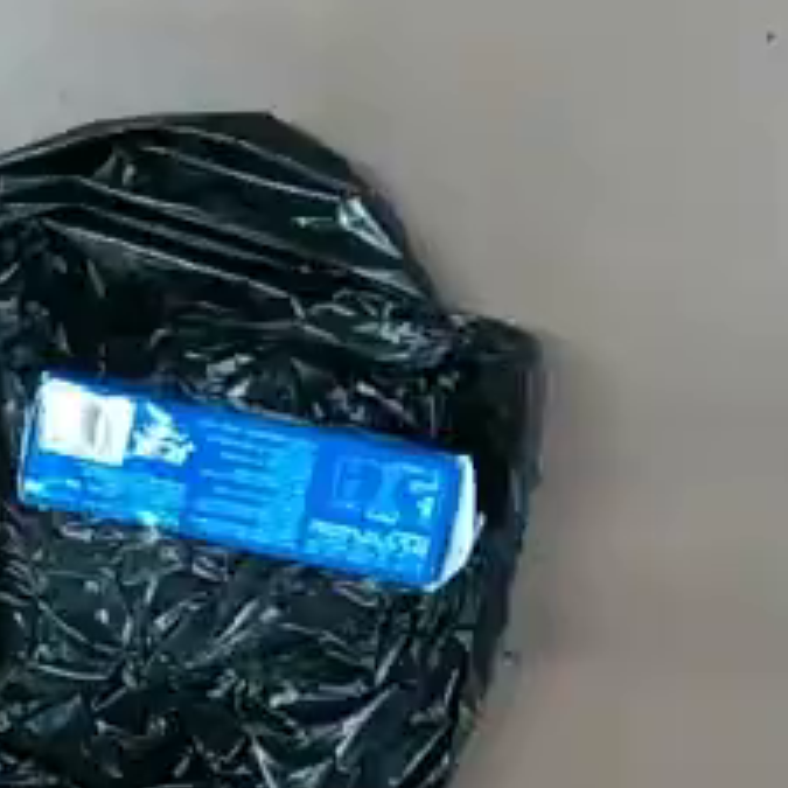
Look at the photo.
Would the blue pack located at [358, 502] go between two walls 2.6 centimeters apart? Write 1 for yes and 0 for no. 0
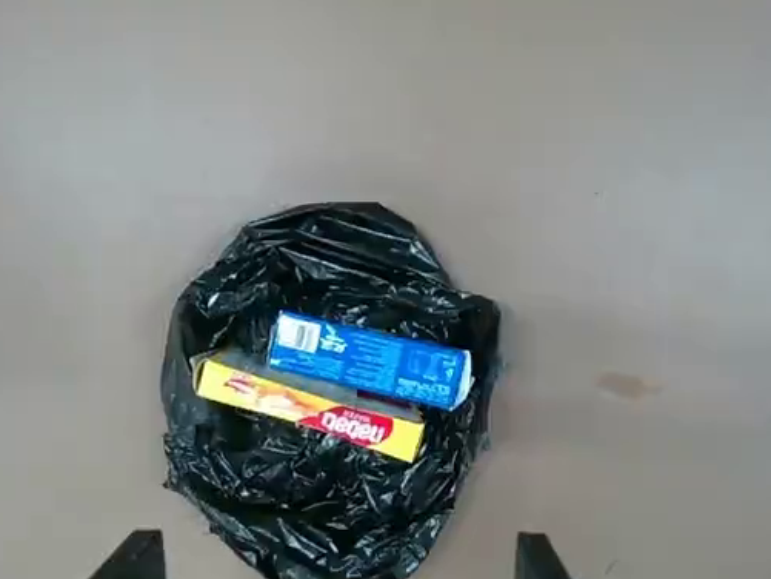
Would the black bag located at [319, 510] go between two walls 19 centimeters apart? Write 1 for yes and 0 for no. 0
